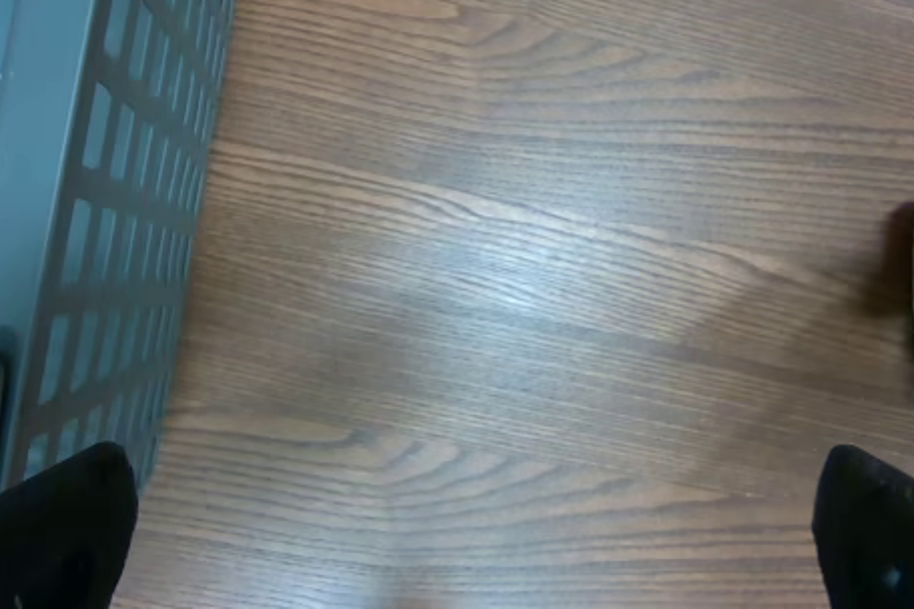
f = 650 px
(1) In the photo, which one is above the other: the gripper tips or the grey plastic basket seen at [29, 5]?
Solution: the grey plastic basket seen at [29, 5]
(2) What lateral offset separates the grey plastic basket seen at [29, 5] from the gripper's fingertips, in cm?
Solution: left 11.7
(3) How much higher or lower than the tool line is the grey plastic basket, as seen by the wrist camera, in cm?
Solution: up 5.5
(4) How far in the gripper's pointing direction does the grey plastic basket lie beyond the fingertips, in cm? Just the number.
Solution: 11.3
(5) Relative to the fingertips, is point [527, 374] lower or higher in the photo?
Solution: higher
